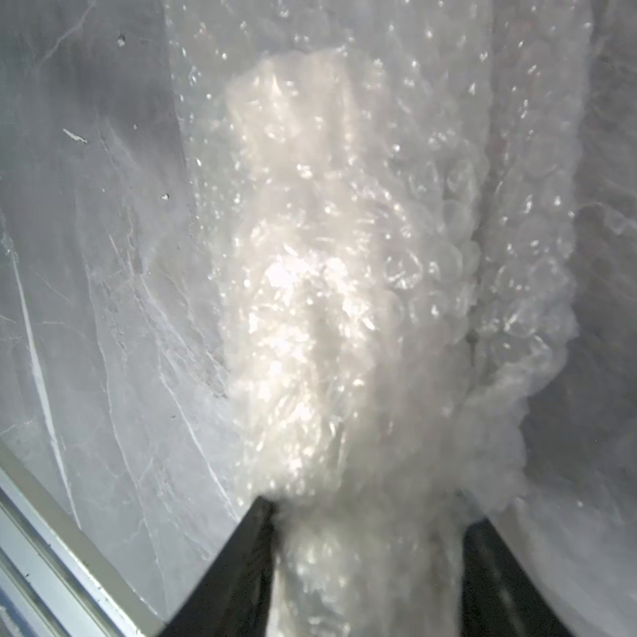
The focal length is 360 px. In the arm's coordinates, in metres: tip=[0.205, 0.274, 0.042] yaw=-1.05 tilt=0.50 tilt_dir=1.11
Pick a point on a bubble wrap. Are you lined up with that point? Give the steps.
Bubble wrap: pixel (286, 80)
Spot straight below the gripper: (384, 455)
Error right in the picture ~ -0.012 m
Error up in the picture ~ 0.098 m
Picture right, in the arm's axes = (cos(yaw), sin(yaw)) = (cos(-1.05), sin(-1.05)) = (0.498, -0.867)
Picture up, in the arm's axes = (-sin(yaw), cos(yaw)) = (0.867, 0.498)
Move = error right * picture right + error up * picture up = -0.012 * (0.498, -0.867) + 0.098 * (0.867, 0.498) = (0.079, 0.059) m
Goal = tip + move = (0.205, 0.274) + (0.079, 0.059) = (0.284, 0.333) m
Distance to move = sqrt(0.079**2 + 0.059**2) = 0.099 m
Lined up (within 0.02 m)? 0.099 >= 0.02, so no
